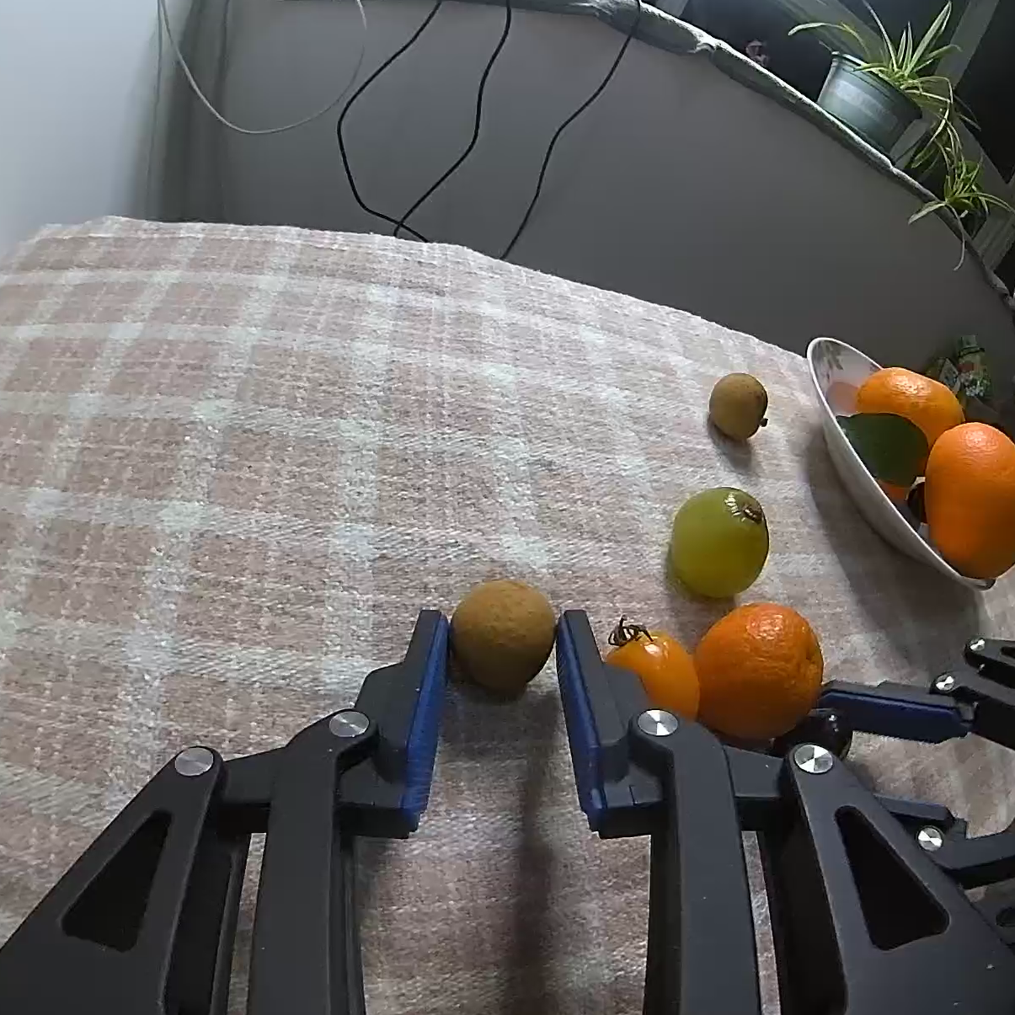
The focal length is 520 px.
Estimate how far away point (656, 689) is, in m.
0.113
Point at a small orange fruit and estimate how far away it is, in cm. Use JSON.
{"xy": [758, 660], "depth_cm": 11.3}
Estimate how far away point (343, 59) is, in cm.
32.1
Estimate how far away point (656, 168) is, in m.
0.453
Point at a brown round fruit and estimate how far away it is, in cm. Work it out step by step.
Location: (505, 618)
Edge pixels: (472, 681), (530, 587)
Span in pixels = √((530 - 472)² + (681 - 587)²) = 110 px
Real span ≈ 2.6 cm
Depth = focal length × real span / span in pixels = 520 × 2.6 / 110 = 12.3 cm
